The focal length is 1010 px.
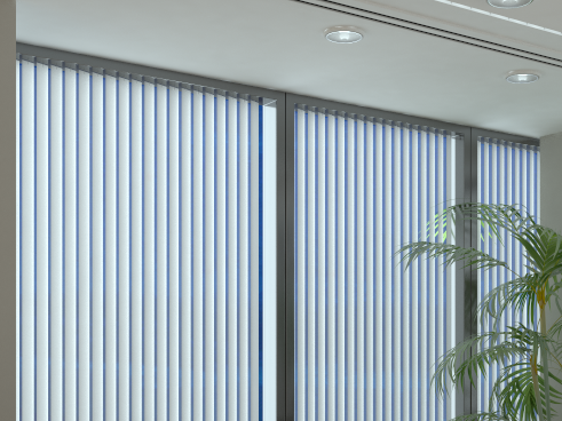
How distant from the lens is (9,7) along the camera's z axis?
208 inches

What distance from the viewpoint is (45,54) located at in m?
6.02

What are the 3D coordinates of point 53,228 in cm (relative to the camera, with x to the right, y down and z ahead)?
(-130, 12, 600)

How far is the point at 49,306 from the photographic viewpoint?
598 cm

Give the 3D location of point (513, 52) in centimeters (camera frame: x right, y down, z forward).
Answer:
(132, -89, 584)

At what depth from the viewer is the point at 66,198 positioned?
607cm

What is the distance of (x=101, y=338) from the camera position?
19.9 feet

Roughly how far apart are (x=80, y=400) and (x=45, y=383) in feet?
0.74

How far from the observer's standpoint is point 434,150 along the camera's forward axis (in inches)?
299

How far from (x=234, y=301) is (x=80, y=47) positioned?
1.77 m

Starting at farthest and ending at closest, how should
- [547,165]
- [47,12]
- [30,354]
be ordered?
[547,165]
[30,354]
[47,12]

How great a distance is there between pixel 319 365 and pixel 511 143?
8.03ft

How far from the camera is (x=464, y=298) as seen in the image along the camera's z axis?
7419mm

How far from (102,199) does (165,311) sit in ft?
2.52

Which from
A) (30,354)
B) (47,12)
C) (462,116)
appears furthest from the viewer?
(462,116)

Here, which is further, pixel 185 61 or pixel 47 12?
pixel 185 61

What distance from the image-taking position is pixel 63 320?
19.7 ft

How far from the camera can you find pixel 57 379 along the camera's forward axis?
589cm

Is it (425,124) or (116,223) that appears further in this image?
(425,124)

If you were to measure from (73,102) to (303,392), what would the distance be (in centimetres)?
234

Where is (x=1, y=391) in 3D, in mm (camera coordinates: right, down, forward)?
(-1354, 884, 4966)

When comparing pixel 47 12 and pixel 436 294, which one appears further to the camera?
pixel 436 294

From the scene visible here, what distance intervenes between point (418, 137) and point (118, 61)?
239 cm
